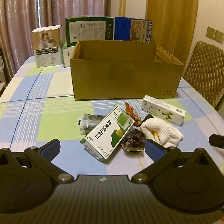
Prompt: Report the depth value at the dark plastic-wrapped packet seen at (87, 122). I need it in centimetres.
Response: 29.1 centimetres

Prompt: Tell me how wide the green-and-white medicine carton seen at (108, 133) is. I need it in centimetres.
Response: 5.6 centimetres

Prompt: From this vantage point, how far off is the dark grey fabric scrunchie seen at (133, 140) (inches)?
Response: 9.9 inches

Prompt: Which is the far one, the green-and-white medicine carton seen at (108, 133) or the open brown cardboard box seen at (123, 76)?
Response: The open brown cardboard box

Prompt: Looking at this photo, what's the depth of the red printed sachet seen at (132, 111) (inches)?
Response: 11.9 inches

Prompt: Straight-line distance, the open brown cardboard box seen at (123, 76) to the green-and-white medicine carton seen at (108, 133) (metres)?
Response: 0.173 metres

